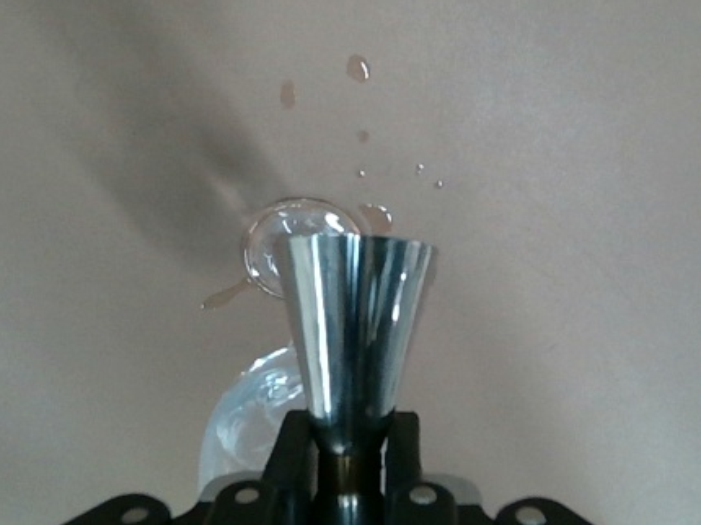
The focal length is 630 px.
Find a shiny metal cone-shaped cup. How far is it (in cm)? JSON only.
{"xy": [354, 286], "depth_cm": 14.0}
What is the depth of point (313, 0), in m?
0.288
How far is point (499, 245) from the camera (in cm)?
37.3
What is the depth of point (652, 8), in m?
0.306
